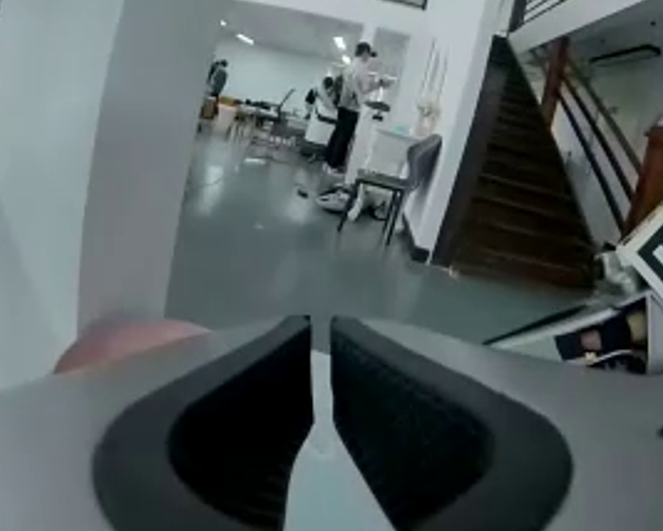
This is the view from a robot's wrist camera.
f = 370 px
[INFO] the point at (202, 75) camera range (m): 0.52
[INFO] distance from camera to the point at (284, 328) (m): 0.11
[INFO] the point at (184, 246) depth from viewpoint (m): 1.97
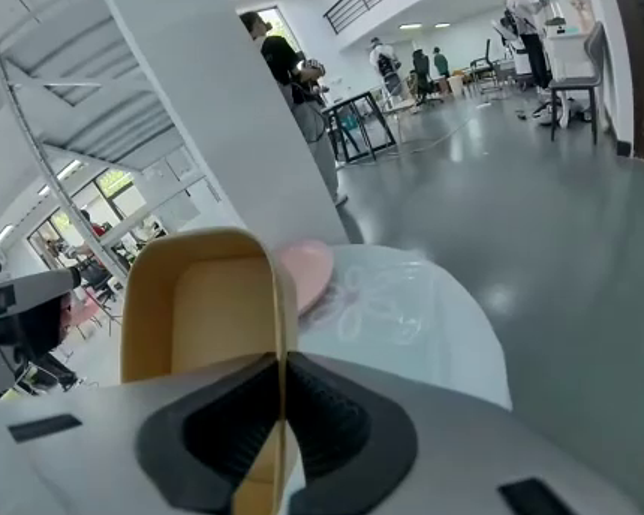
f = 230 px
[INFO] the point at (418, 63) camera range (m): 3.23
[INFO] distance from camera to the point at (330, 53) (m): 4.23
[INFO] the point at (436, 154) depth from viewpoint (m): 1.99
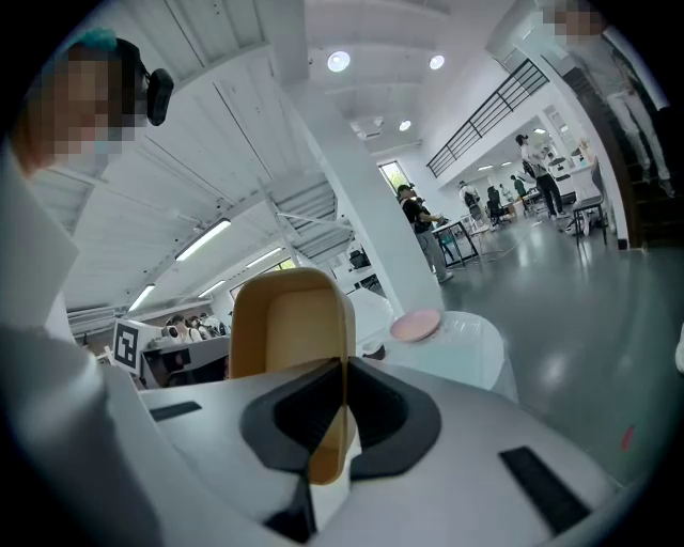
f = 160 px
[INFO] the point at (265, 145) camera range (m): 1.54
[INFO] distance from camera to the point at (473, 198) (m): 3.34
[INFO] the point at (430, 167) depth from viewpoint (m): 5.06
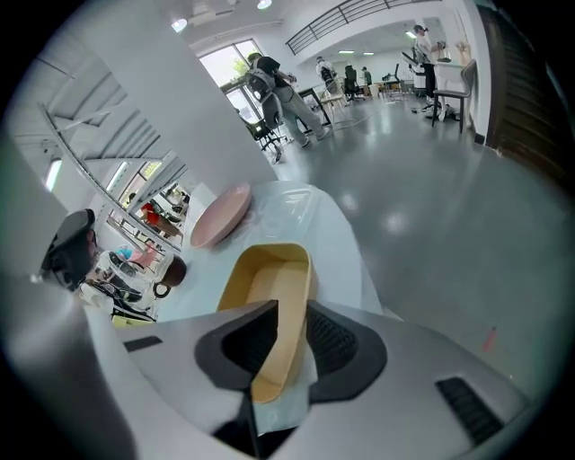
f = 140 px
[INFO] the point at (180, 129) camera range (m): 0.31
[INFO] distance from camera to the point at (345, 172) (m): 1.19
[INFO] the point at (237, 172) depth from viewpoint (m): 0.49
